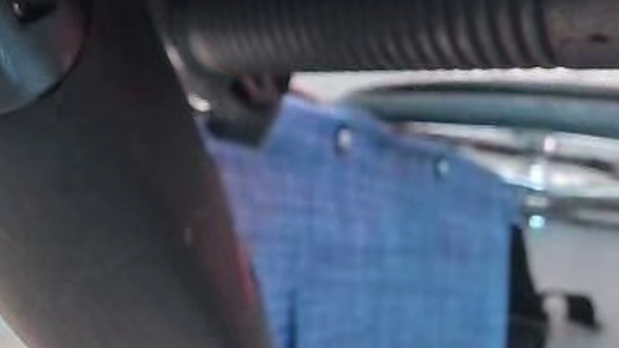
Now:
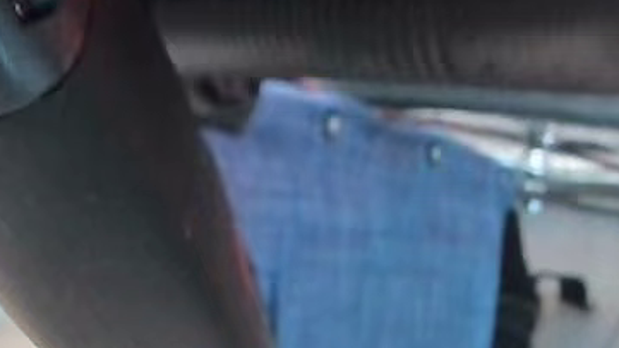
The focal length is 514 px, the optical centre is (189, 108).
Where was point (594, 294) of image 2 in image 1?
[601, 311]
